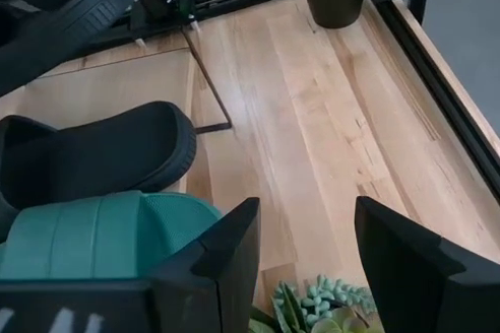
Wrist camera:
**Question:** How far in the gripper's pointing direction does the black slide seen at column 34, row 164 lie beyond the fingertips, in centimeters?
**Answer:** About 16 cm.

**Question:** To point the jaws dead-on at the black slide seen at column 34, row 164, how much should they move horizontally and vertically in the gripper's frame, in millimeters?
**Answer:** Left 218 mm; down 49 mm.

